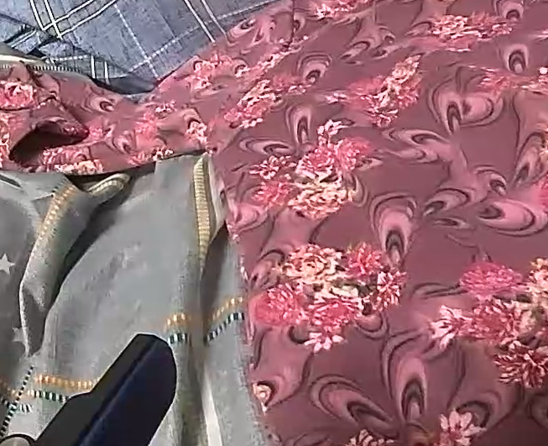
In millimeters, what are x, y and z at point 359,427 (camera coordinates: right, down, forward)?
(29, 77, 183)

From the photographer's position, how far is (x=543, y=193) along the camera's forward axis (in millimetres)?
202

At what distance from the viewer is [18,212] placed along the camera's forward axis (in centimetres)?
38.6

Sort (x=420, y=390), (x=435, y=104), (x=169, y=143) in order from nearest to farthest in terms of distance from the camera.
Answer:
1. (x=420, y=390)
2. (x=435, y=104)
3. (x=169, y=143)

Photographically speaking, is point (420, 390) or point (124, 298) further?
point (124, 298)

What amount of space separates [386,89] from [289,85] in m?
0.081

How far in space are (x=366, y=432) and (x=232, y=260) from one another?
0.124 meters

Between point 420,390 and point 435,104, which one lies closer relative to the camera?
point 420,390

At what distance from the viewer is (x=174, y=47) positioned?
48.4 cm

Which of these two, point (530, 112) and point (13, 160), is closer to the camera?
point (530, 112)

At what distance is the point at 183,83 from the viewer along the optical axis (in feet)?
1.517

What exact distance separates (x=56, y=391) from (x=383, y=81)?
0.905 feet

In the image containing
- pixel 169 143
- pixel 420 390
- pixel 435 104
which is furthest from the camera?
pixel 169 143

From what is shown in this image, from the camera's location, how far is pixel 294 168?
290mm

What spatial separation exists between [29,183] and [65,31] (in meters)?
0.196

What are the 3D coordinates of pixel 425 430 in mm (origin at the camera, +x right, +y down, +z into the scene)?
(51, 76, 170)

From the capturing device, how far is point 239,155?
32.6 centimetres

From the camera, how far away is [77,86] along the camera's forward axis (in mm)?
503

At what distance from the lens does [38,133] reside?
421 mm

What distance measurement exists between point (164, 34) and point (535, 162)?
1.258 ft

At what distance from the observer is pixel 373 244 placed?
9.09 inches

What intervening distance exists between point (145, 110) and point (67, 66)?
145 mm

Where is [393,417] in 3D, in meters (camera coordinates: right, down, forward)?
(0.041, 0.072, 0.179)
